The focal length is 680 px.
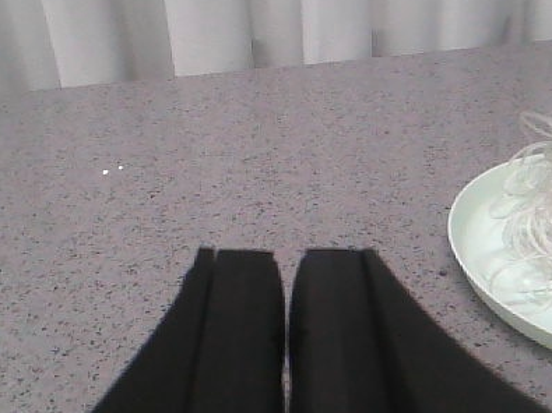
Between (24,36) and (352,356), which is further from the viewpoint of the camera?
(24,36)

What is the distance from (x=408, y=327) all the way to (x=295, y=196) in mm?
386

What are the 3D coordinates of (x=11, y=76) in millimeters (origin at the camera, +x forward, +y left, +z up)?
(718, 277, 137)

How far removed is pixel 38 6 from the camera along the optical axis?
0.667 meters

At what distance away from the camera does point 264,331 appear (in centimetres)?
9.3

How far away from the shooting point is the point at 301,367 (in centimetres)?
9.0

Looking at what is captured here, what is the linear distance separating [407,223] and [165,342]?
0.358 metres

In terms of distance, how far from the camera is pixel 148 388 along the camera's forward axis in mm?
79

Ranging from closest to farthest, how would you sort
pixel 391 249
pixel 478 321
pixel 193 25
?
1. pixel 478 321
2. pixel 391 249
3. pixel 193 25

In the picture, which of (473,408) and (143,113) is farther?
(143,113)

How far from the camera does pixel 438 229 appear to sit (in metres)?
0.425

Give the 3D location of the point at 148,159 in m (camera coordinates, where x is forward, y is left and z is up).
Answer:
(0.541, 0.100, 0.037)

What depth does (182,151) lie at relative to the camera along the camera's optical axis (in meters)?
0.547

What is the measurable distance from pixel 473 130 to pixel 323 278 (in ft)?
1.473

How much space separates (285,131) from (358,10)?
0.180 m

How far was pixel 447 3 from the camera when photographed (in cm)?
65.1

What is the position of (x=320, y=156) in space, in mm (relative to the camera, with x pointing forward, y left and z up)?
(515, -34, 37)

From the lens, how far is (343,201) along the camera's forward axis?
18.16 inches

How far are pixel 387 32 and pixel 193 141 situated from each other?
0.850ft

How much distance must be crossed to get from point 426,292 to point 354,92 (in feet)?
0.903

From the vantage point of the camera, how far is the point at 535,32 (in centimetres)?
68.6

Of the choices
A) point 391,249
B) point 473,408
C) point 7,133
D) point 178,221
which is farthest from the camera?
point 7,133

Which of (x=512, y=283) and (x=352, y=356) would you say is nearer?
(x=352, y=356)
